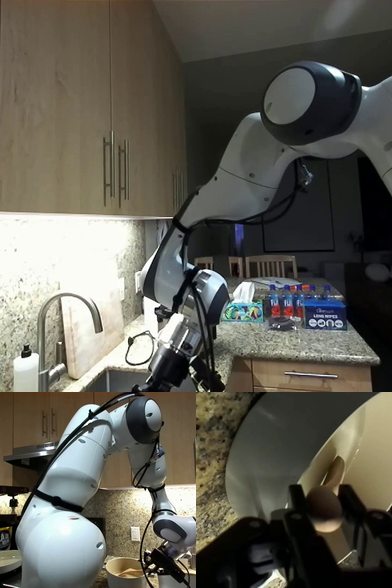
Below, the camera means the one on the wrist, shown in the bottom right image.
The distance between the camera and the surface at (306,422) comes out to 24.2 cm.
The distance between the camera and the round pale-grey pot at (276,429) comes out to 25.7 cm.
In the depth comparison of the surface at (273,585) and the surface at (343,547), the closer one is the surface at (343,547).
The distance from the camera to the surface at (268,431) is 26.3 cm.
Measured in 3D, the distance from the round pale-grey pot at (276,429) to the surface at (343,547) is 22.8 cm.
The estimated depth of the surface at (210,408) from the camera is 26.2 cm.
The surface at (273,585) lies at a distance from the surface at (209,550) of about 49.7 cm.
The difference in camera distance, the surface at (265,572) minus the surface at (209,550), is 2.1 cm.
